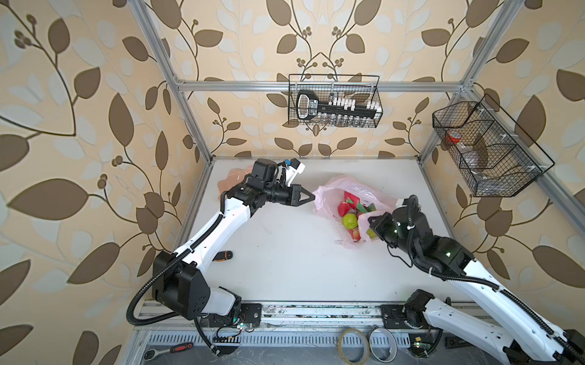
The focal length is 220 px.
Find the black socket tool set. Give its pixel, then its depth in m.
(360, 115), 0.866 m
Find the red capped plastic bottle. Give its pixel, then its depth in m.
(451, 135), 0.887 m
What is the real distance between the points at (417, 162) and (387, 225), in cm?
74.7
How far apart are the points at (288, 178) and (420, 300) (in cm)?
53.2
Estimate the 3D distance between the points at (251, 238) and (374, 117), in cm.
90.8
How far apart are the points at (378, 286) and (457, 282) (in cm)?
40.3
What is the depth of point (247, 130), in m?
1.132
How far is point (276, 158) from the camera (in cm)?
123.8
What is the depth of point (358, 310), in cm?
77.1
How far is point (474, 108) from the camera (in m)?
0.842
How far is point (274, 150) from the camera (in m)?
1.228
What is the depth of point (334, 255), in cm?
89.5
